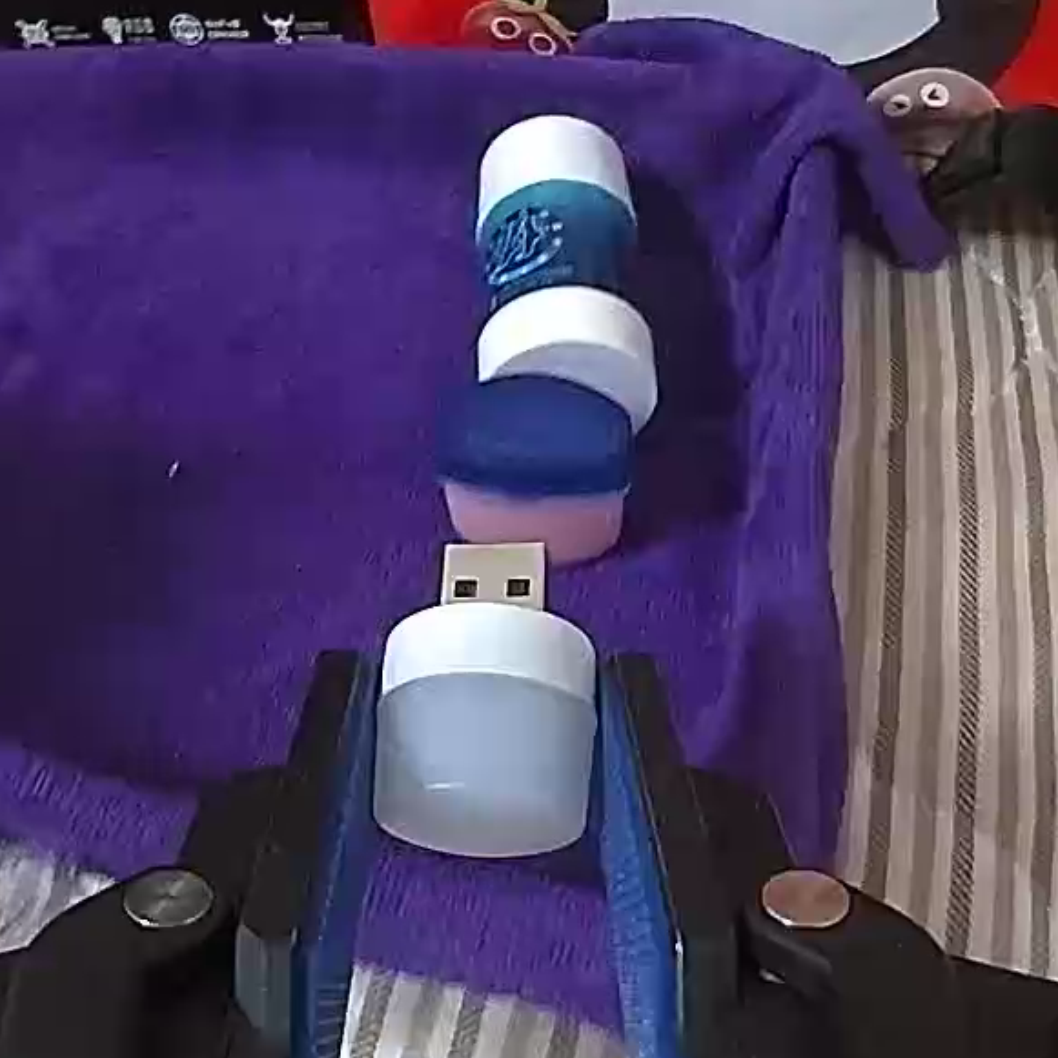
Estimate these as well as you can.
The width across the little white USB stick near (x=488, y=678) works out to 2.2 cm.
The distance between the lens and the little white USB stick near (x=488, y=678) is 10.8 cm.
